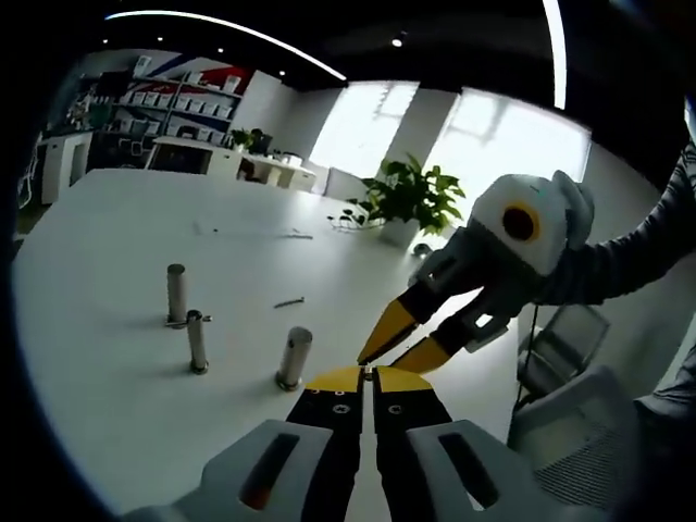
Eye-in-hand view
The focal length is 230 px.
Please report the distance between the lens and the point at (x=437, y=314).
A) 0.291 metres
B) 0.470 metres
B)
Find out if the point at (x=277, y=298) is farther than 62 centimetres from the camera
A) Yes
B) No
B)
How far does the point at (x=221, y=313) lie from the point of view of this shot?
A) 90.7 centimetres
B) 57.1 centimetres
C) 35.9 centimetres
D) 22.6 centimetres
D)
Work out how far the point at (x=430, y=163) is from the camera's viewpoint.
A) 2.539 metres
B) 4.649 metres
A)
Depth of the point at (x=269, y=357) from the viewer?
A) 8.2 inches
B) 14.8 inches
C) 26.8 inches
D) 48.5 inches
A)
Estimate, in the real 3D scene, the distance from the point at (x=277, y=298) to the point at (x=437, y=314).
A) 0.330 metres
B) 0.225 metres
A)
